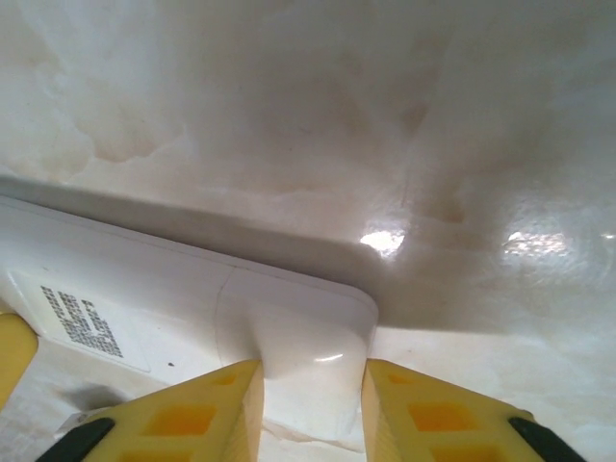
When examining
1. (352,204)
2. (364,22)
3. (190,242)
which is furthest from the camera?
(190,242)

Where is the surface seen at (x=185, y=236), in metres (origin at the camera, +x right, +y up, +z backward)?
(-0.033, 0.000, -0.102)

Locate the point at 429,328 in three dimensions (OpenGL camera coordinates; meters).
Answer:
(0.031, -0.024, -0.095)

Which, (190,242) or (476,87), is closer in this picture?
(476,87)

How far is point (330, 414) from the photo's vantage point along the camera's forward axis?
9.9 cm

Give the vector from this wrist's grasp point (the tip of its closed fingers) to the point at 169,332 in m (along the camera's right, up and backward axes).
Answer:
(-0.036, 0.010, -0.004)

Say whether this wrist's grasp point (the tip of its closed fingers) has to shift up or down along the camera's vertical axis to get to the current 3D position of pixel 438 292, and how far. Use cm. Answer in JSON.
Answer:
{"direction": "up", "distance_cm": 2.2}

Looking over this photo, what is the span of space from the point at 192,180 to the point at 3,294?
0.082 meters

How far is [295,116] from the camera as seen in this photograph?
7.3 centimetres

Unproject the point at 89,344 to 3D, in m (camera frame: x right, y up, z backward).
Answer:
(-0.069, -0.035, -0.119)

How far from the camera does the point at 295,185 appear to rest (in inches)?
3.24

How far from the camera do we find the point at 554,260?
74mm

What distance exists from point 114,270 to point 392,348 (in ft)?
0.250

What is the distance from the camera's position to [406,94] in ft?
0.213

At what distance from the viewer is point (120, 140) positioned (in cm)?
8.9

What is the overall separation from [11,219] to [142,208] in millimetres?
41

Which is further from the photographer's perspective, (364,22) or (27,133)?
(27,133)

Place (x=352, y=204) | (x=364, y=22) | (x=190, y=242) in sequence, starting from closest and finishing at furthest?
(x=364, y=22), (x=352, y=204), (x=190, y=242)

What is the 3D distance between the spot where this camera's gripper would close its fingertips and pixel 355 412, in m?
0.019

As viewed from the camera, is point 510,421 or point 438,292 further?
point 438,292

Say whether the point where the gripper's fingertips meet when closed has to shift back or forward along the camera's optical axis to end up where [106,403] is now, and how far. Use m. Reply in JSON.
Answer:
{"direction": "forward", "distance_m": 0.102}

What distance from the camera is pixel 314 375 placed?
9.0 cm

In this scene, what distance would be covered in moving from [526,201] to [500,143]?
0.013 meters

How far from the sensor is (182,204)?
0.314 feet

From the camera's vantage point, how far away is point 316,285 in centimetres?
9.0

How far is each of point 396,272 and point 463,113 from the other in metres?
0.039

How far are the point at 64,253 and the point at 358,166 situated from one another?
80mm
